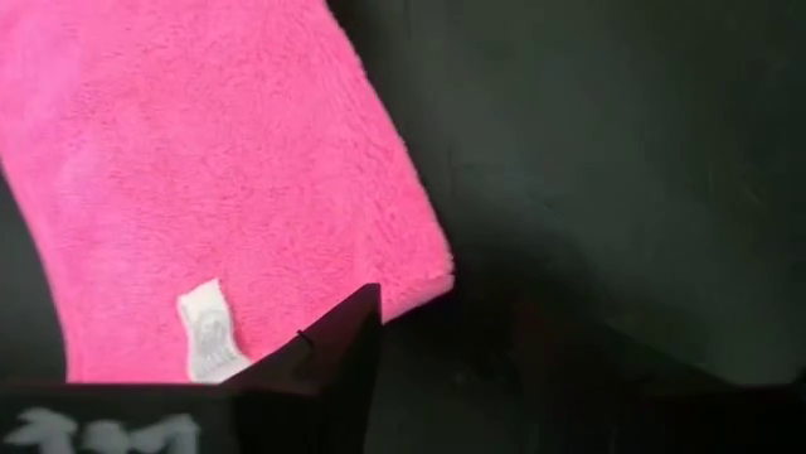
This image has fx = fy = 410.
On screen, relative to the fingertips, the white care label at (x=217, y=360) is lower.
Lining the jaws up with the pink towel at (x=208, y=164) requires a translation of 8.4 centimeters left and 2.5 centimeters up.
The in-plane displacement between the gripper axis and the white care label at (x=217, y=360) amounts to 7.9 centimeters left and 4.1 centimeters down.
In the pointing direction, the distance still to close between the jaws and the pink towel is 5.6 centimeters.
